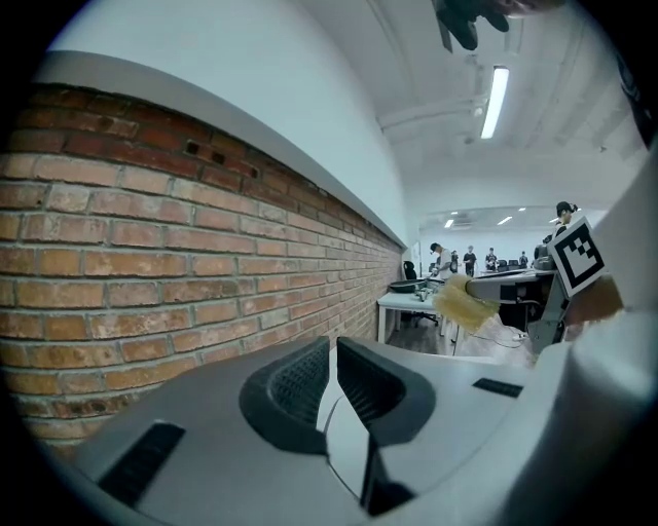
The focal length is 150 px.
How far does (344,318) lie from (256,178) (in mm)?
821

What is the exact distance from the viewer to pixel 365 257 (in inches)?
47.36

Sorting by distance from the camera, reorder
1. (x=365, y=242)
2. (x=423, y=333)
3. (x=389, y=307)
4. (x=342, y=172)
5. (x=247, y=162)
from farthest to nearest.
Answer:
(x=423, y=333), (x=389, y=307), (x=365, y=242), (x=342, y=172), (x=247, y=162)

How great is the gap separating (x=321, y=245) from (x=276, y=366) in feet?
2.152

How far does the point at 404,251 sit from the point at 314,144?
3071 millimetres

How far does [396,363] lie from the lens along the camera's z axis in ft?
0.225

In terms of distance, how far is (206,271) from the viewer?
0.311 metres

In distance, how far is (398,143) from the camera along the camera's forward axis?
2.181 meters

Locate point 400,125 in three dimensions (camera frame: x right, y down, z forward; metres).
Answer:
(0.869, -1.703, 1.489)

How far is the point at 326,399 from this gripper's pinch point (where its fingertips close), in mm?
348

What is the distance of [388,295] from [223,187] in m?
1.687

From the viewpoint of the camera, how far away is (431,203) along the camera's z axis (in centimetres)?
282.4

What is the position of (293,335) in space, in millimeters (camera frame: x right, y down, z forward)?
(-141, 279, 539)

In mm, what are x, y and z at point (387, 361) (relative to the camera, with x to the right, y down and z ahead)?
(29, 53, 71)

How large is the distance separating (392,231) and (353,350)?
1.611 m

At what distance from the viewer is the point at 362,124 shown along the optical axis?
3.056 ft

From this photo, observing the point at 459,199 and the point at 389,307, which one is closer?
the point at 389,307

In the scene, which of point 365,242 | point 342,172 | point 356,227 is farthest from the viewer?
point 365,242

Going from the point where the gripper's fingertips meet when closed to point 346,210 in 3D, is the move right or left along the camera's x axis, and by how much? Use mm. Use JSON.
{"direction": "right", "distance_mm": 91}

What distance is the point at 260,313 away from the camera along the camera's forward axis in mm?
434

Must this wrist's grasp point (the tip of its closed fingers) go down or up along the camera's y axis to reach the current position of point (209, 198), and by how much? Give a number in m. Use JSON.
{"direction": "up", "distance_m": 0.209}

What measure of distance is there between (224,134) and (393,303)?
1544mm

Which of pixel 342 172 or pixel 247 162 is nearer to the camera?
pixel 247 162

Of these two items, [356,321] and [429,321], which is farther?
[429,321]

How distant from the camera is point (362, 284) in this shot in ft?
3.694

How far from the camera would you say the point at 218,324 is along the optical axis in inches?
12.78

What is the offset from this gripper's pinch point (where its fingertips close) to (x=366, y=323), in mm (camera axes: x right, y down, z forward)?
(279, 455, 1090)
